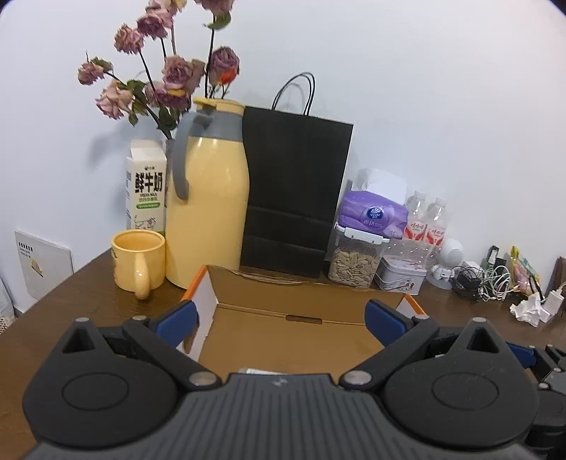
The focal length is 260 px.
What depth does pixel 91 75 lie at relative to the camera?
369 mm

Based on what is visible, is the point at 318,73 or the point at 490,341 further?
the point at 318,73

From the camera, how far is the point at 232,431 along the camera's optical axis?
0.136ft

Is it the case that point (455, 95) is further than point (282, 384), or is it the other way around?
point (455, 95)

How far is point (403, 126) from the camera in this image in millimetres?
556

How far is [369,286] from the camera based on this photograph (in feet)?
1.779

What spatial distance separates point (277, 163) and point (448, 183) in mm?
459

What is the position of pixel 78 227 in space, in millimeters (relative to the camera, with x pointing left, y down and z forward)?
(669, -30, 683)

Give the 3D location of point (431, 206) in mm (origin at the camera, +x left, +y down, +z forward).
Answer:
(-391, -79, 603)

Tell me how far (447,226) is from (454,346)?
694mm

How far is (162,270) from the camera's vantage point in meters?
0.410

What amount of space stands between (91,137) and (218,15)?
563mm

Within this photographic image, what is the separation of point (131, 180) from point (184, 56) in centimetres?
36.0

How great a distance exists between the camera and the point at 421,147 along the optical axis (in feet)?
1.865

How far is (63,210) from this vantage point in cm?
66.7

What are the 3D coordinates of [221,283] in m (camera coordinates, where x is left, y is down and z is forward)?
(0.089, 0.070, 0.383)

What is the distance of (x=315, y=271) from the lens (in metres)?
0.555

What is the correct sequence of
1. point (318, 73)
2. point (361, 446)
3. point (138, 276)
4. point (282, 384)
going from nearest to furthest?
point (361, 446), point (282, 384), point (138, 276), point (318, 73)

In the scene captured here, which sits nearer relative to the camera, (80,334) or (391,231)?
(80,334)

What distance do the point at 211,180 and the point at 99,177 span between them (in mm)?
514

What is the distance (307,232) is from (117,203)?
21.42 inches

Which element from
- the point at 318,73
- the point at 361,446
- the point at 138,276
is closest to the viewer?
the point at 361,446

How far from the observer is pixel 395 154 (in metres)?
0.579
